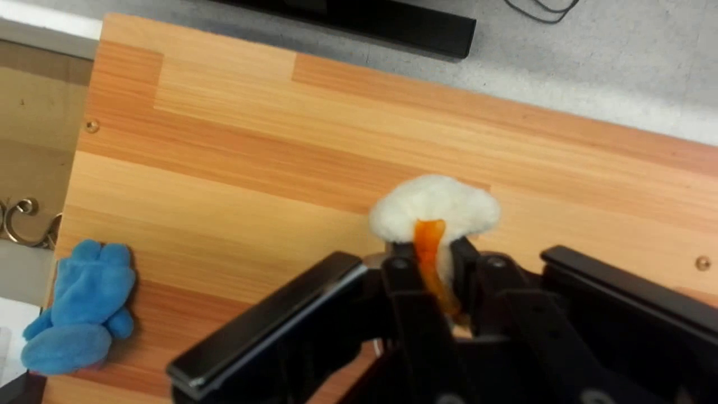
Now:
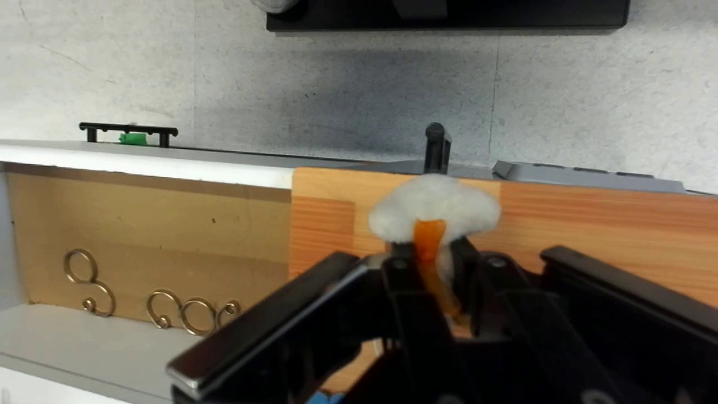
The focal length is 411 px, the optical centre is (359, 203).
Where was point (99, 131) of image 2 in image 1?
out of view
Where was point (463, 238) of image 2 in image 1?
on the gripper
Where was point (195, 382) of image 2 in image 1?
on the gripper
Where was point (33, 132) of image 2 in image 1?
out of view
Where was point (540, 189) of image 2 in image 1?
[336, 66]
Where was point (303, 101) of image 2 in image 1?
hidden
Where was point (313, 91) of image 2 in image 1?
hidden
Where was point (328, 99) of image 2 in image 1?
hidden
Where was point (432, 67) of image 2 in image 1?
hidden
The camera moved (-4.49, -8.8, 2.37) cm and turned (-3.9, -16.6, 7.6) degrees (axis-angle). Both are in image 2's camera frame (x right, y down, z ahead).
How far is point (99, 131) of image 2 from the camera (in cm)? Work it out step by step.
In image 1: out of view, so can't triangulate
Estimated depth ≈ 77.9 cm
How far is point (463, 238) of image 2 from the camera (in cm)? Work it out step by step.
In image 1: it moves with the camera, so can't triangulate
Estimated depth ≈ 15.0 cm
